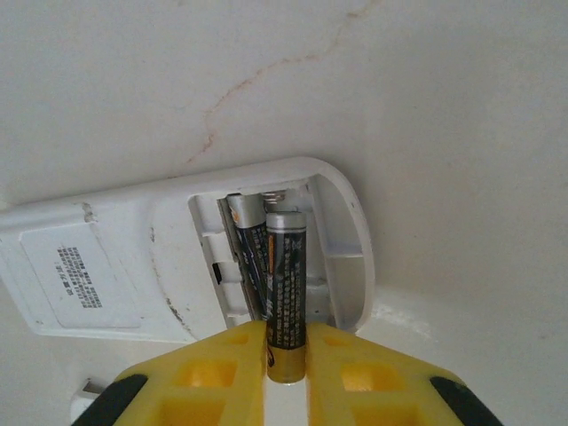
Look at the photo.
Depth of the battery seen at (285, 225) from the viewer (centimeters)? A rough figure will do. Return JSON.
=> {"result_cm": 8}
From end to end, how long is the battery seen at (285, 225) (centimeters)? A rough figure will do. Return JSON.
=> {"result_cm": 4}
